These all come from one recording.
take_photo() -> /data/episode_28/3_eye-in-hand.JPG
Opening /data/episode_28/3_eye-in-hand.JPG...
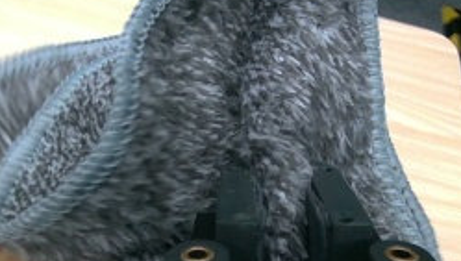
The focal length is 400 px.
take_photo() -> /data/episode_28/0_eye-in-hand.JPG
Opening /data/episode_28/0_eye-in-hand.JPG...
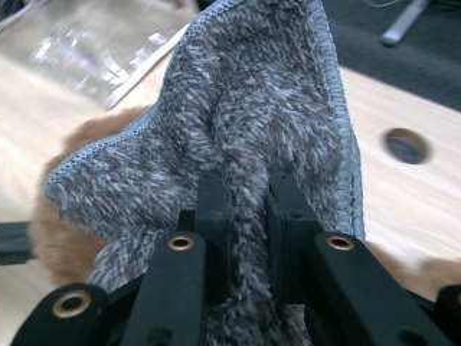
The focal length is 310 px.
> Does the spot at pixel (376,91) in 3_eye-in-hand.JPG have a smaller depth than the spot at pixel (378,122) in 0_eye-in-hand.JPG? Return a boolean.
True
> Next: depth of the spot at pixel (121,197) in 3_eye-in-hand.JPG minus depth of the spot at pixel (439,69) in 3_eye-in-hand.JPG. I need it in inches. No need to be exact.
About -11 inches.
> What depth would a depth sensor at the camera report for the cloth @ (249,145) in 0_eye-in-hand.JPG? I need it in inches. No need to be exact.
About 4 inches.
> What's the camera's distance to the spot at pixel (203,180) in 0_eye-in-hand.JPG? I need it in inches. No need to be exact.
About 4 inches.
